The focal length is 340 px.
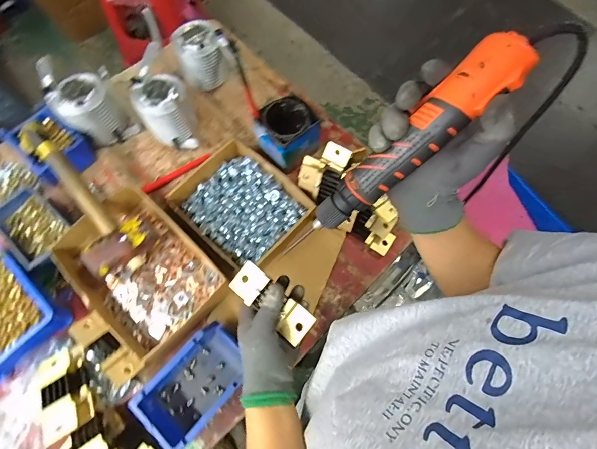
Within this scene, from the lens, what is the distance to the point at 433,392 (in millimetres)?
261

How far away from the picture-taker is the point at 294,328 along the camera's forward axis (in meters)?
0.448

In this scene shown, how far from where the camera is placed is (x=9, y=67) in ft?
6.354

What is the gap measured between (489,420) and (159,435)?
17.00 inches

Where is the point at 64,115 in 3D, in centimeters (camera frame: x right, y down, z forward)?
(-43.2, -20.0, 62.4)

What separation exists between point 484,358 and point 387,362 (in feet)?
0.286

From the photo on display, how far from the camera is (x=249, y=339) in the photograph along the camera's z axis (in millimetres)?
412

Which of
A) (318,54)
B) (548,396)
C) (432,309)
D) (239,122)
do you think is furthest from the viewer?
(318,54)

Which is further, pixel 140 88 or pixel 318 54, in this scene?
pixel 318 54

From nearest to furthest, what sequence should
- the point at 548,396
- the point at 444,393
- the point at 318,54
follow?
the point at 548,396 → the point at 444,393 → the point at 318,54

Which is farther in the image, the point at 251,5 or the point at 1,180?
the point at 251,5

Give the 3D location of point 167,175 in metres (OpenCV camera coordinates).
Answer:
(-0.261, -0.097, 0.677)

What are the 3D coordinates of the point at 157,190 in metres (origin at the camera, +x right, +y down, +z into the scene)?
(-0.280, -0.067, 0.675)

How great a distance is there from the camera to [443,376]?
26.3 cm

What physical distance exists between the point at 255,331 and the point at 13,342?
0.391 metres

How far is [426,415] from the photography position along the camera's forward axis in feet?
0.824

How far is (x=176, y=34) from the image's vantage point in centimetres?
68.2

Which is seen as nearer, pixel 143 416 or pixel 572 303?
pixel 572 303

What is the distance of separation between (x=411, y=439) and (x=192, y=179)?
546mm

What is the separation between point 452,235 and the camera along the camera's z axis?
34.8cm

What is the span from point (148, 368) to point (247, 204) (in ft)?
1.069

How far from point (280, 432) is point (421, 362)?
7.88 inches

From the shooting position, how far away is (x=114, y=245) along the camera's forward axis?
1.854 ft
